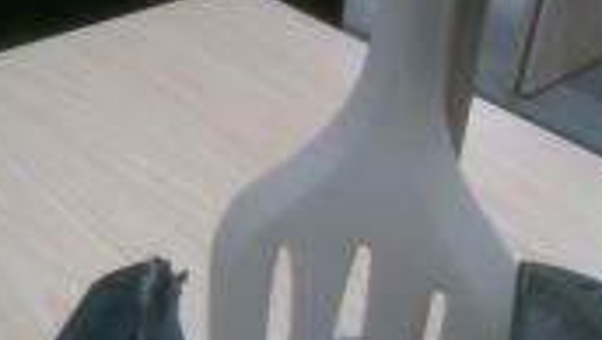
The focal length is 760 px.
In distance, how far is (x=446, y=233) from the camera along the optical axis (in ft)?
0.520

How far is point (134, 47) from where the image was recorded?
63.9 cm

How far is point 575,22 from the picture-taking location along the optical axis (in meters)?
2.069

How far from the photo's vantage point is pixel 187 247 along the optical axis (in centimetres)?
43.6

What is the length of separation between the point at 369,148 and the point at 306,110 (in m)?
0.416

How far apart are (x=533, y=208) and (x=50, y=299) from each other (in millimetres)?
298

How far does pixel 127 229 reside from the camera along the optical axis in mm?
447

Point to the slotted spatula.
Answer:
(365, 320)

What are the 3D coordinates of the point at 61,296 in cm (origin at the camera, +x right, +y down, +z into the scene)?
(-12.8, 6.8, 39.7)

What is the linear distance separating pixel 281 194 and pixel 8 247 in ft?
1.003

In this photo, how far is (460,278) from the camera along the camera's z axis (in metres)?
0.157

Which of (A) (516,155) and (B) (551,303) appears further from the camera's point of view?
(A) (516,155)

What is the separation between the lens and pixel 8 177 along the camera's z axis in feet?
1.586

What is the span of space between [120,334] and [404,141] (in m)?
0.090

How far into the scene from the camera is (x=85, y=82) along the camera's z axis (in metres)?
0.587

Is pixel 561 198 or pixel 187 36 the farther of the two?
pixel 187 36

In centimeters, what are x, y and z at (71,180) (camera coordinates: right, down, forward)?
(-14.6, 0.8, 48.3)
